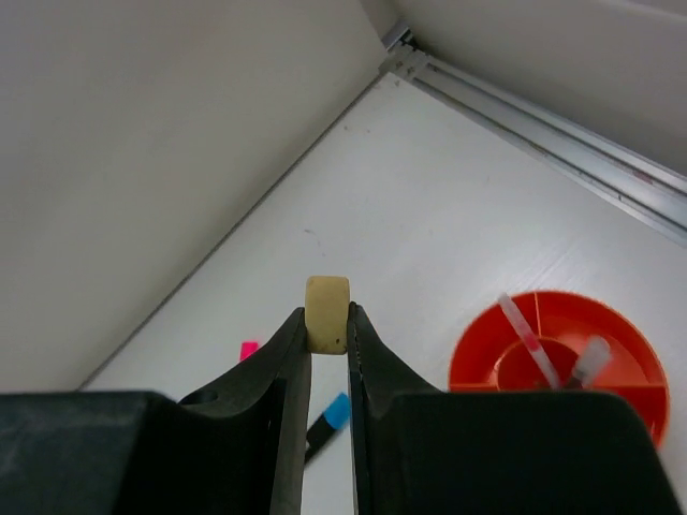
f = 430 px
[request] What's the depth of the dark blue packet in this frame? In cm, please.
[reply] I'd need a view that shows the dark blue packet, and this one doesn't.
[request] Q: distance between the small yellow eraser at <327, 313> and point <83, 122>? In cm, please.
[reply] Close to 52.7 centimetres.
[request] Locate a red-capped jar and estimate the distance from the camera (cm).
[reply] The camera can't see the red-capped jar from here.
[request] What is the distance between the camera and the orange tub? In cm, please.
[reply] Maybe 35.7 centimetres.
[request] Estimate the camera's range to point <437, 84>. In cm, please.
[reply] About 61.8 centimetres from the camera.
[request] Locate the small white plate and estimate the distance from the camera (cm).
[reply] This photo doesn't show any small white plate.
